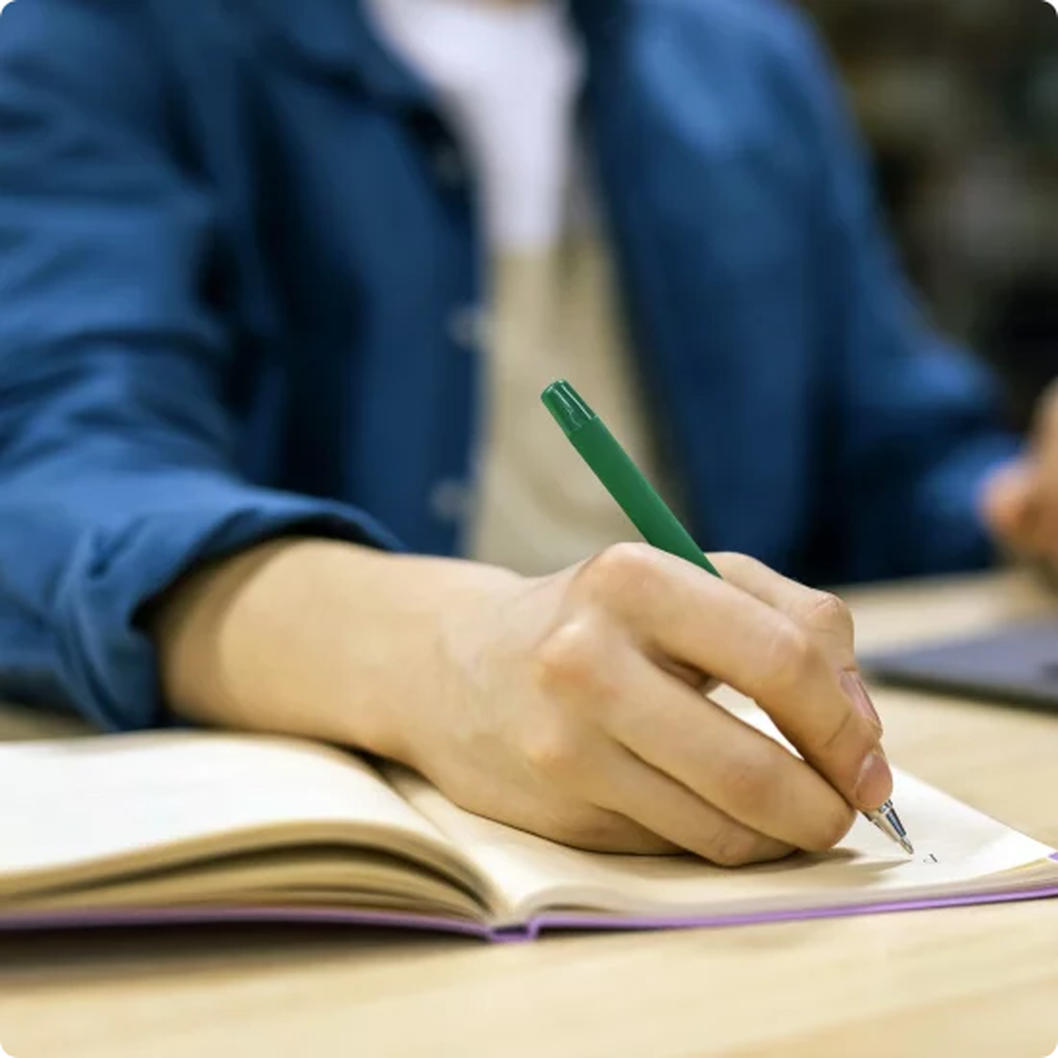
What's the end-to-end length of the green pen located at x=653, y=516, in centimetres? 13.6
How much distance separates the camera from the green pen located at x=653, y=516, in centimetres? 52.8
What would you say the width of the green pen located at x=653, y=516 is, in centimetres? 0.8
